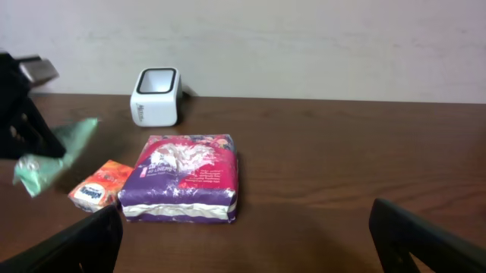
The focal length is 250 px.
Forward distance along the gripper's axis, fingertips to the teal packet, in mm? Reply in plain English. The teal packet: 162 mm.
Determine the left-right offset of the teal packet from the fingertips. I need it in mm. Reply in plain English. It comes to 231 mm left.
